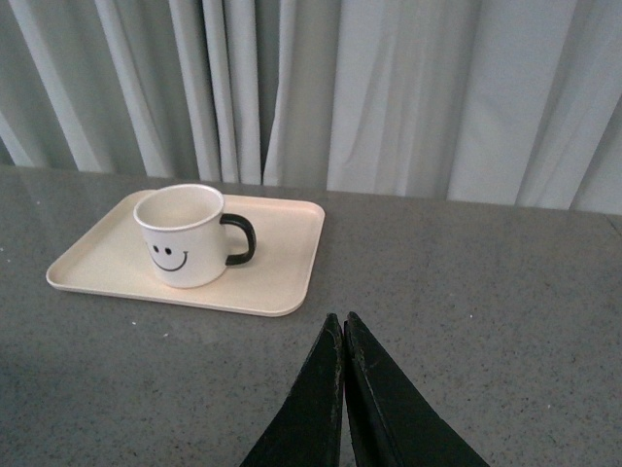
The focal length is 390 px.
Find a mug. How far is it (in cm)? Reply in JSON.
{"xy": [201, 247], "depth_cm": 40.2}
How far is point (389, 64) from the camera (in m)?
0.477
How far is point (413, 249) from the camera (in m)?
0.503
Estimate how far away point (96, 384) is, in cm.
33.7
